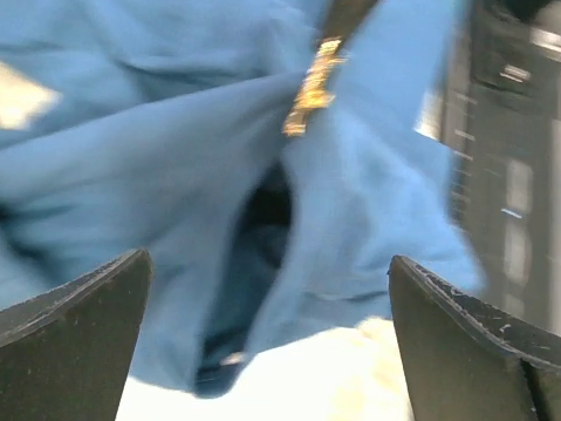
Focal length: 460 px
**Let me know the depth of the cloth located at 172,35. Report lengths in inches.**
14.7in

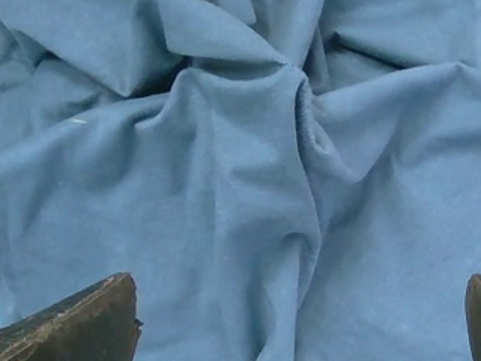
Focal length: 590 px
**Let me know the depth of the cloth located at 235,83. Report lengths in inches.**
9.1in

